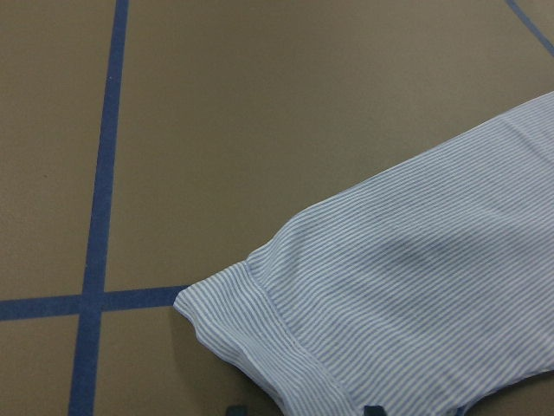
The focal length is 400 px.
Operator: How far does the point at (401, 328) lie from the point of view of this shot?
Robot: ~20.6cm.
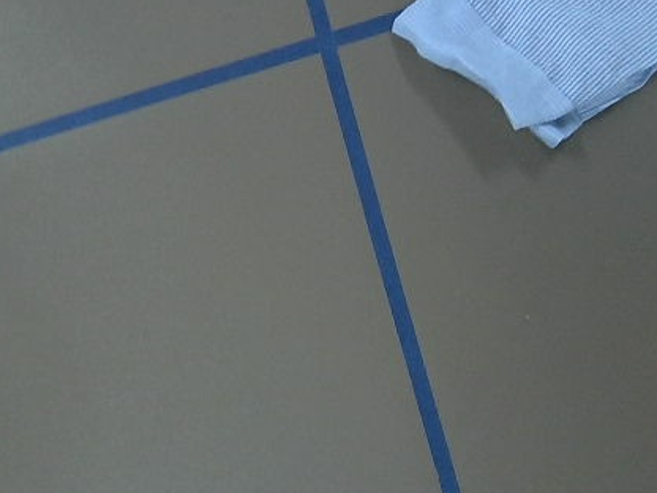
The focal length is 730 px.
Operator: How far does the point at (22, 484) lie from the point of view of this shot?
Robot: ~41.3cm.
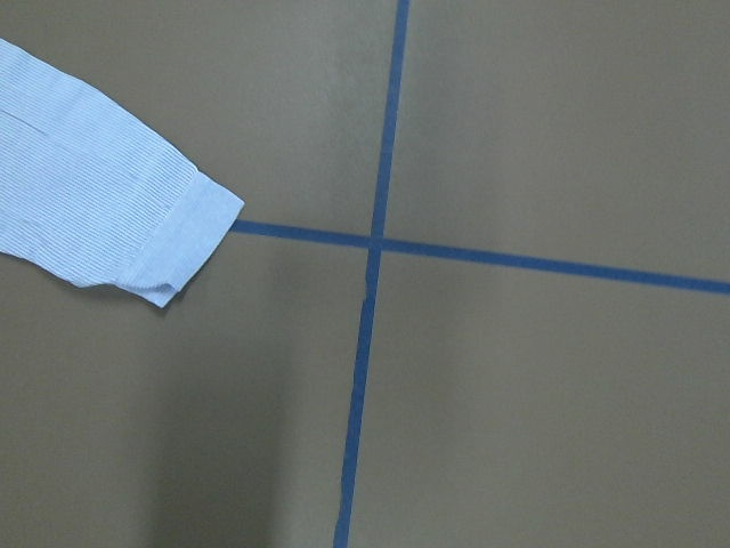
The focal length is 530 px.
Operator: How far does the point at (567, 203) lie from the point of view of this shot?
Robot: ~42.3cm.
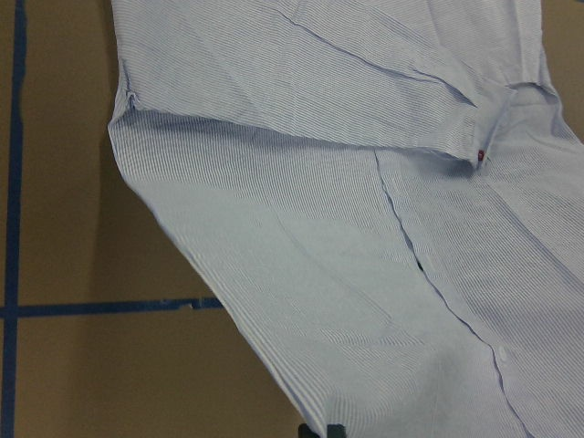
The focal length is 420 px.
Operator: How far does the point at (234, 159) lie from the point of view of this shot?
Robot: ~36.2cm.
